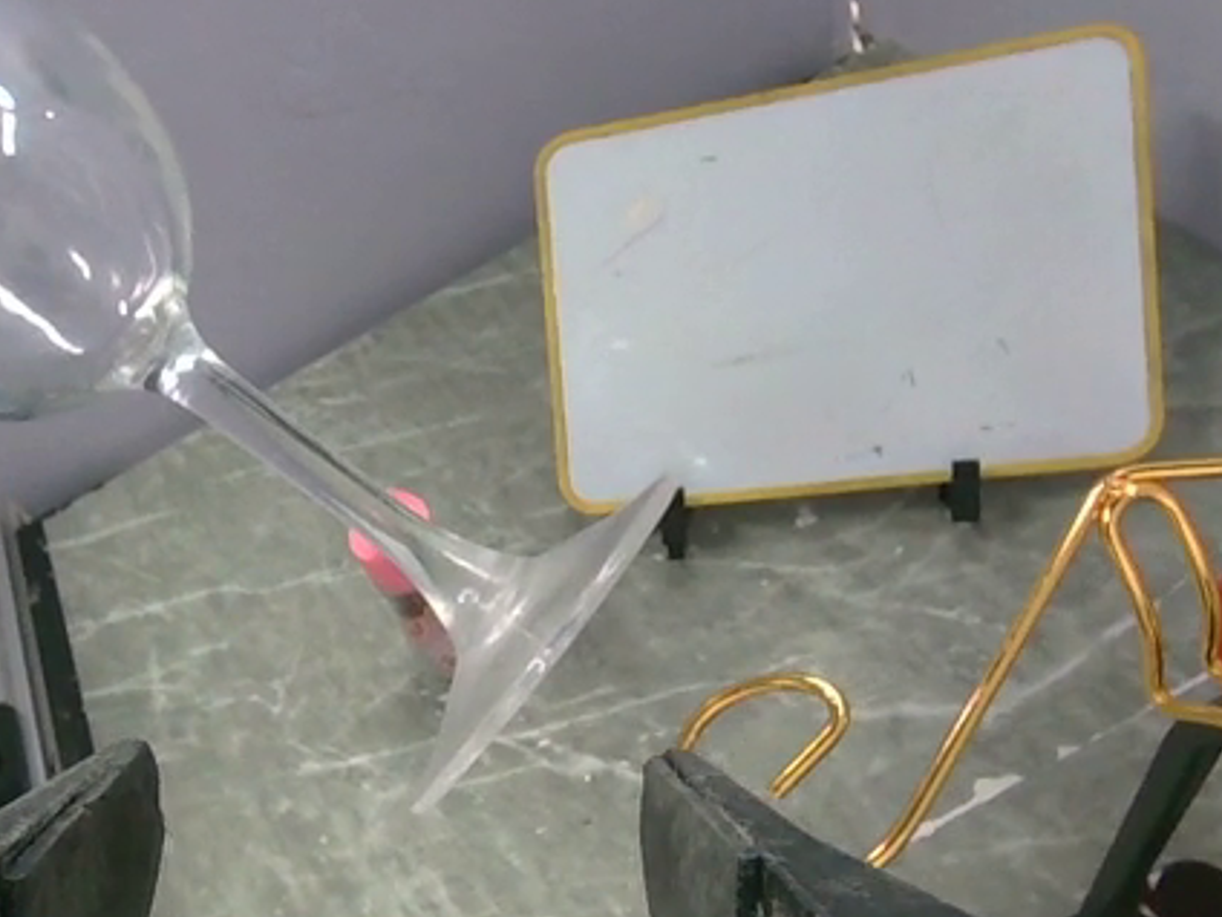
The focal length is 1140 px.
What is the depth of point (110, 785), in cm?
12.6
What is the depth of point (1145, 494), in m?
0.253
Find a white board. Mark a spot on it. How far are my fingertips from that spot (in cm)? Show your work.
Where the fingertips would meet: pixel (421, 757), depth ≈ 14.9 cm
White board: pixel (868, 278), depth ≈ 58.1 cm
Ahead = object depth − fingertip depth = 58.1 − 14.9 = 43.2 cm
Right of the fingertips ≈ 22.1 cm
Down from the fingertips ≈ -19.7 cm
Straight-line distance = √(ahead² + right² + down²) = √(43.2² + 22.1² + (-19.7)²) = 52.4 cm
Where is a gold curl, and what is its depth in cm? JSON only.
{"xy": [1131, 485], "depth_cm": 25.3}
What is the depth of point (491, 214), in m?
0.837
